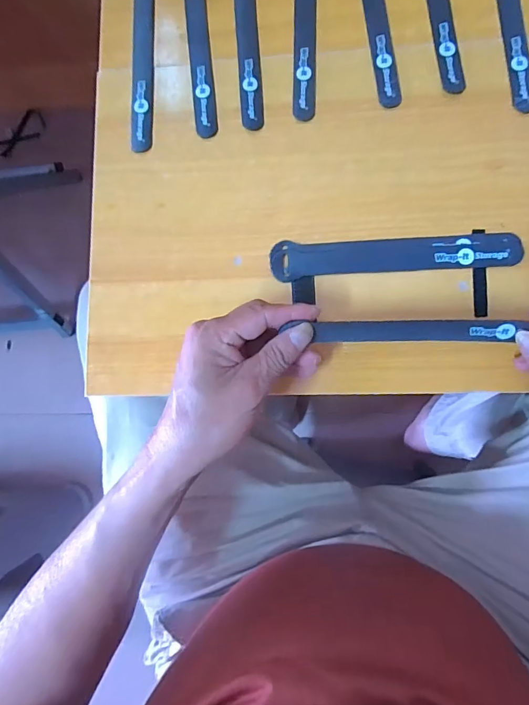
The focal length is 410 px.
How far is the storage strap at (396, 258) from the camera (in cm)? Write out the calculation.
Edges: (270, 263), (524, 251)
True size ≈ 21.0 cm
Size in the image = √((524 − 270)² + (263 − 251)²) = 254 px
Depth = focal length × true size ÷ size in the image = 410 × 21.0 ÷ 254 = 33.9 cm
